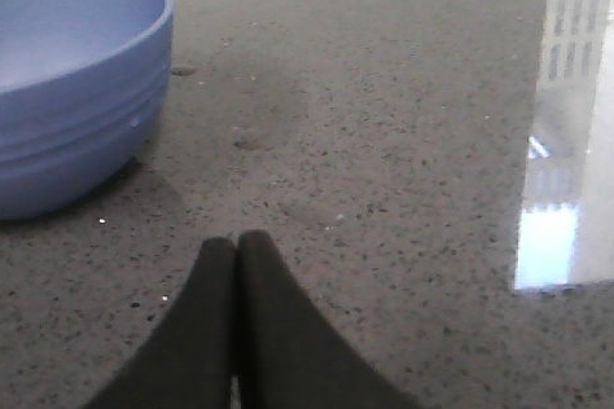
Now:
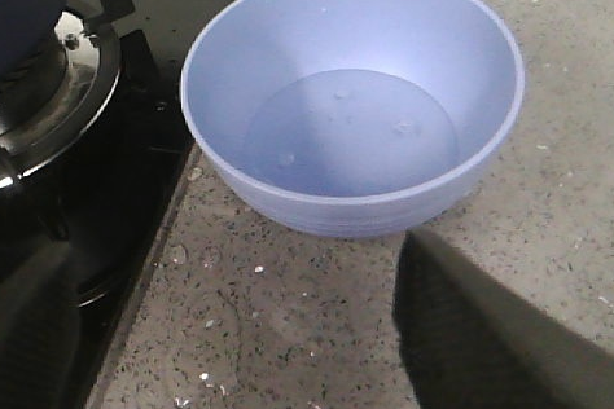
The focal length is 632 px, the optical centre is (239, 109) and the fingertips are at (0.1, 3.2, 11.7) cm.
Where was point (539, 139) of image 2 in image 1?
[232, 123]
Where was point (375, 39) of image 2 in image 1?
[47, 49]
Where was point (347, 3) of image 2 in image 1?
[22, 18]
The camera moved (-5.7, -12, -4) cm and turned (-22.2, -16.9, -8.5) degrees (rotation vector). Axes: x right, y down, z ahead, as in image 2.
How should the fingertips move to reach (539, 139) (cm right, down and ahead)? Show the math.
Match in image 1: (232, 123)
Lens distortion: small
With the camera's turn undone = (232, 123) rotated by (22.2, 16.9, 8.5) degrees = (449, -125)
Disparity in y = -125 - 139 = -264 px
Pixels from centre = -125 - 109 = -234 px
Depth = (focal length × move down - pixels from centre × move ahead) / disparity = (632 × (-12) - (-234) × (-4)) / (-264) = (-7584 - 936) / (-264) = -8520 / (-264) = 32.3 cm
Right of the camera = (x - centre x) × depth / focal length = (539 - 239) × 32.3 / 632 = 15.3 cm
Down from the camera = (y - centre y) × depth / focal length = (139 - 109) × 32.3 / 632 = 1.5 cm
From the fingertips = (right, down, depth) - fingertips = (15.3, 1.5, 32.3) - (0.1, 3.2, 11.7) = (15.2, -1.7, 20.6) cm
Is that point where the fingertips would close? no
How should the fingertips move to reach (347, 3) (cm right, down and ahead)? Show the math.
Match in image 1: (22, 18)
Lens distortion: small
With the camera's turn undone = (22, 18) rotated by (22.2, 16.9, 8.5) degrees = (238, -271)
Disparity in y = -271 - 3 = -274 px
Pixels from centre = -271 - 109 = -380 px
Depth = (focal length × move down - pixels from centre × move ahead) / disparity = (632 × (-12) - (-380) × (-4)) / (-274) = (-7584 - 1520) / (-274) = -9104 / (-274) = 33.2 cm
Right of the camera = (x - centre x) × depth / focal length = (347 - 239) × 33.2 / 632 = 5.7 cm
Down from the camera = (y - centre y) × depth / focal length = (3 - 109) × 33.2 / 632 = -5.6 cm
From the fingertips = (right, down, depth) - fingertips = (5.7, -5.6, 33.2) - (0.1, 3.2, 11.7) = (5.6, -8.8, 21.5) cm
Is that point where the fingertips would close? no
